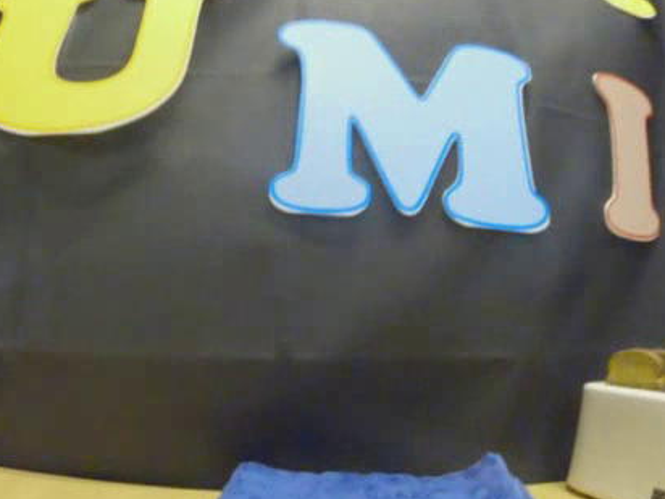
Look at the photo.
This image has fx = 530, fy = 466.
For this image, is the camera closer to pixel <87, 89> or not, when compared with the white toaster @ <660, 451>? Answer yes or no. No
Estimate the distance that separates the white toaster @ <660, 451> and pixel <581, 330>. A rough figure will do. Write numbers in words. Twenty-four centimetres
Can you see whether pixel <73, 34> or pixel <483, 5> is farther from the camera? Pixel <483, 5>
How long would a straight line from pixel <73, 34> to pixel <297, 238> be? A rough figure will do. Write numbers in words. Forty-seven centimetres
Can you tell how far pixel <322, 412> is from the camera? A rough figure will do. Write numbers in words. Fifty-eight centimetres
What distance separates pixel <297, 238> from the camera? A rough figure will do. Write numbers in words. Sixty-one centimetres
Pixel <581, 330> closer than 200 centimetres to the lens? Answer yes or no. Yes
